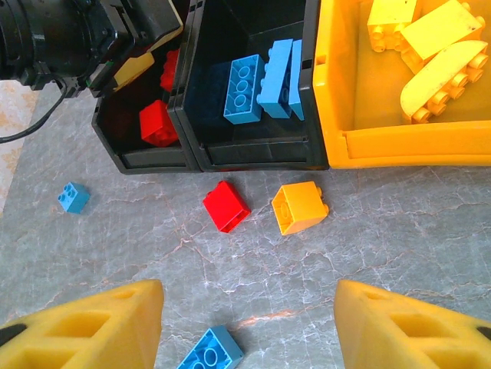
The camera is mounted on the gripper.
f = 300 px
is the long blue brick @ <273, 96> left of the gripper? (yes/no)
no

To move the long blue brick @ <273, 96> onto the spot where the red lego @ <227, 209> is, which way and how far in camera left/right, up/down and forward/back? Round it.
4 centimeters to the left / 10 centimeters down / 2 centimeters forward

